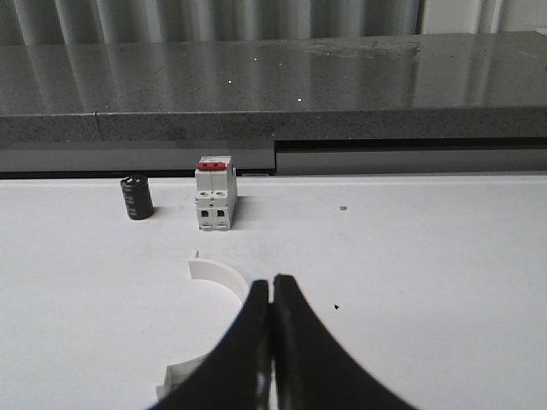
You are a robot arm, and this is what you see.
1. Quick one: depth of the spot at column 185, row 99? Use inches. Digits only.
23.3
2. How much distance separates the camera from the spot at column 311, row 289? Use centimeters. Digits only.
38.1
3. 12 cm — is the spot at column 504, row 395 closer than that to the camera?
No.
